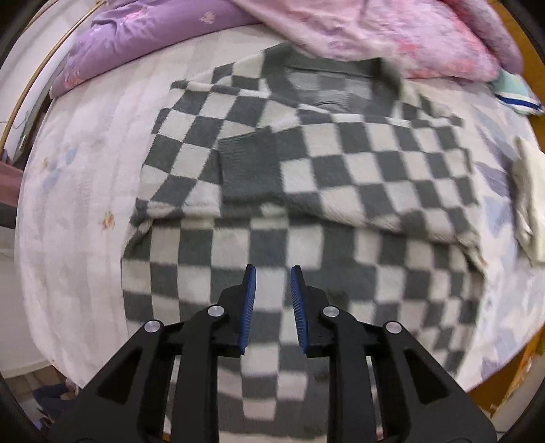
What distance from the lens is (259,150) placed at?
0.858 feet

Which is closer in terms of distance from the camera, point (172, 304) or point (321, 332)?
point (321, 332)

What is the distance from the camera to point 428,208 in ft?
0.763

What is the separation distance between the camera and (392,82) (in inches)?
10.53

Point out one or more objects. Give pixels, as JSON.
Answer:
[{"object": "pink quilt", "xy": [374, 31]}, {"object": "purple pillow", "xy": [142, 37]}]

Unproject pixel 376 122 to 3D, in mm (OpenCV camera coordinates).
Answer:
(161, -148, 268)

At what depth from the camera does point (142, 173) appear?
25.6cm

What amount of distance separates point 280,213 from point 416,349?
210mm

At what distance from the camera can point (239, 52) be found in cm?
31.6

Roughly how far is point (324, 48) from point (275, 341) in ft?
1.629

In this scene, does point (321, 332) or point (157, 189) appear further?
point (157, 189)

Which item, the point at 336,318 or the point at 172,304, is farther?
the point at 172,304

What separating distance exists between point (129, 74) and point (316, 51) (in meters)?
0.444

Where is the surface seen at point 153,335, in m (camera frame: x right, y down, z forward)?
(-0.045, 0.044, 0.062)

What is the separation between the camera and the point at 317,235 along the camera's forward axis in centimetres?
24.4

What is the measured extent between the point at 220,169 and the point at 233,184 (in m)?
0.031

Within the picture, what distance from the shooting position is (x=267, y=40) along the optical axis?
0.319 meters

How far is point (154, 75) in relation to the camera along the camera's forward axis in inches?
12.81
